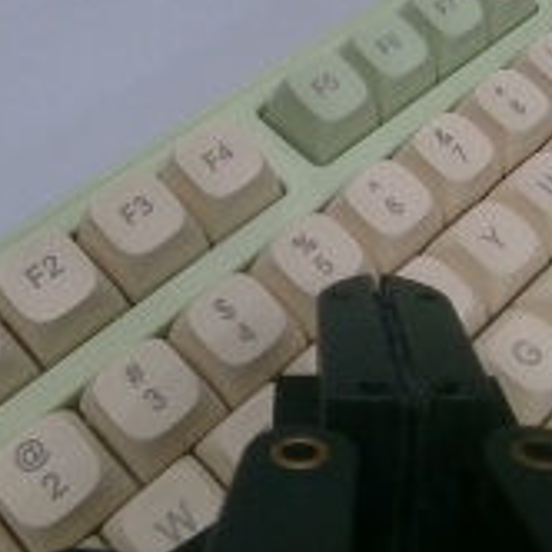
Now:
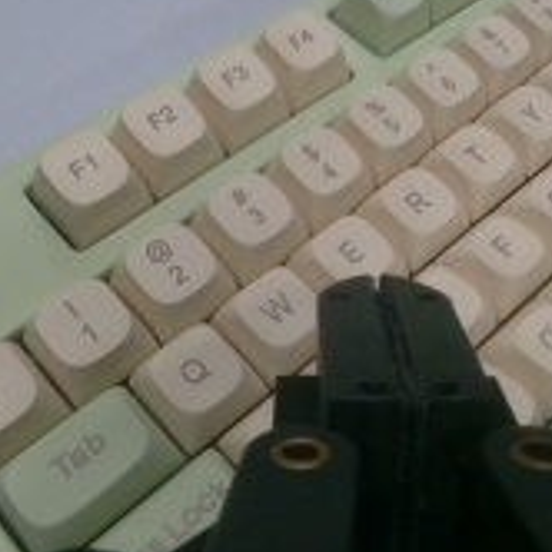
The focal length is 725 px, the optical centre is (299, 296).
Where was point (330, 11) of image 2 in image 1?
[260, 109]
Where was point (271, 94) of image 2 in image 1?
[180, 230]
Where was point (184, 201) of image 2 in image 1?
[72, 372]
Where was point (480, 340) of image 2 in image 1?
hidden
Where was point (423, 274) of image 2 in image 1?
hidden
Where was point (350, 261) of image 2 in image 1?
hidden
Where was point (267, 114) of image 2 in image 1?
[179, 251]
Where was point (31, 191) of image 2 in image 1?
out of view
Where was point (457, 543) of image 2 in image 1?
on the gripper
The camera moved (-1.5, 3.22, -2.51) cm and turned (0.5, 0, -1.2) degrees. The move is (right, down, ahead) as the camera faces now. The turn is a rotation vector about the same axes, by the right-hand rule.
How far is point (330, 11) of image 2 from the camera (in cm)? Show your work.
In image 1: (260, 109)
Lens distortion: small
Without the rotation = (260, 109) rotated by (-0.5, 0, 1.2) degrees = (264, 115)
Shift in y = 115 − 11 = 104 px
Pixels from centre = 115 − 296 = -181 px
Depth = (focal length × move down − pixels from centre × move ahead) ÷ shift = (725 × 3.22 − (-181) × (-2.51)) ÷ 104 = (2334.5 − 454.31) ÷ 104 = 1880.19 ÷ 104 = 18.1 cm
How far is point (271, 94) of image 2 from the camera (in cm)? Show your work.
In image 1: (180, 230)
Lens distortion: small
Without the rotation = (180, 230) rotated by (-0.5, 0, 1.2) degrees = (181, 234)
Shift in y = 234 − 94 = 140 px
Pixels from centre = 234 − 296 = -62 px
Depth = (focal length × move down − pixels from centre × move ahead) ÷ shift = (725 × 3.22 − (-62) × (-2.51)) ÷ 140 = (2334.5 − 155.62) ÷ 140 = 2178.88 ÷ 140 = 15.6 cm
